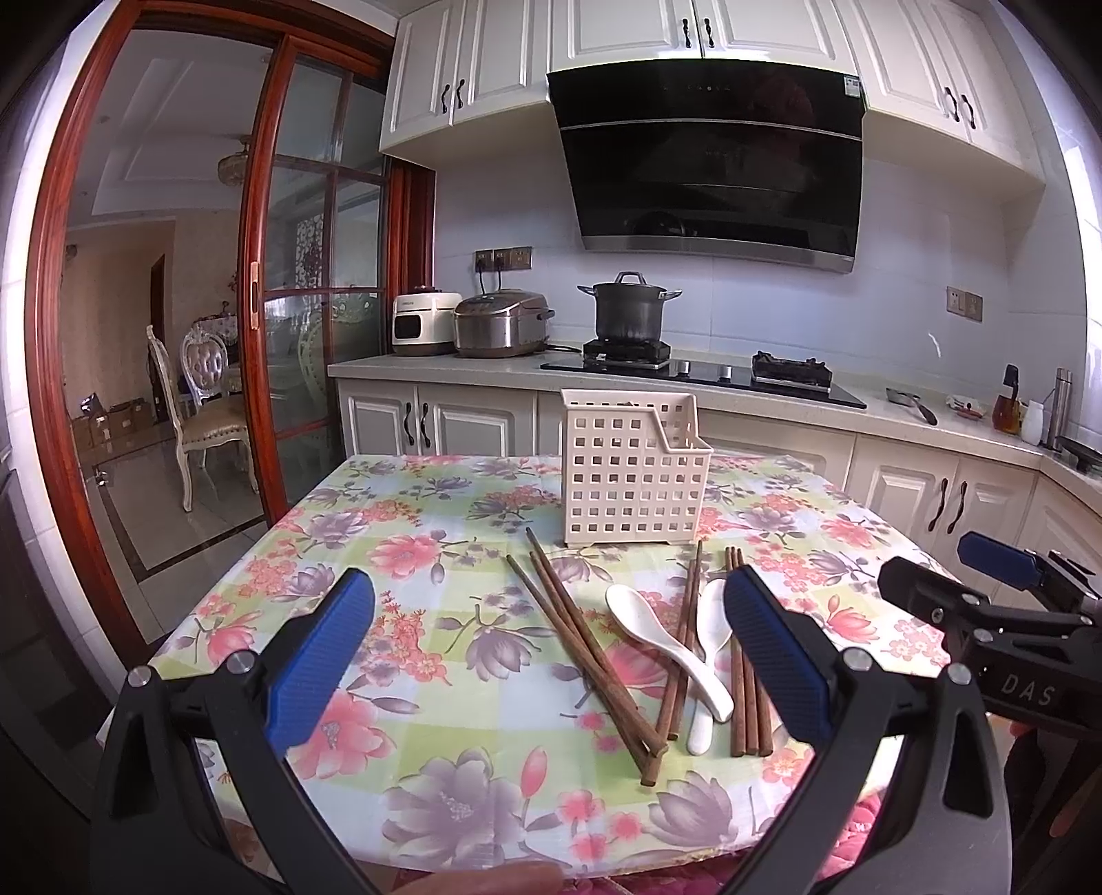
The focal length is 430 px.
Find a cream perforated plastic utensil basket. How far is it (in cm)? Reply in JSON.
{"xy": [637, 458], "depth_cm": 40.0}
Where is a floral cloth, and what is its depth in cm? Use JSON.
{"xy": [461, 744], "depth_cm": 20.8}
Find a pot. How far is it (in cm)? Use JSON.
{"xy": [629, 309], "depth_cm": 108.2}
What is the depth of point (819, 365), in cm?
91.9
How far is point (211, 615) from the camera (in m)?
0.27
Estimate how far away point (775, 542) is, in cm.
43.6
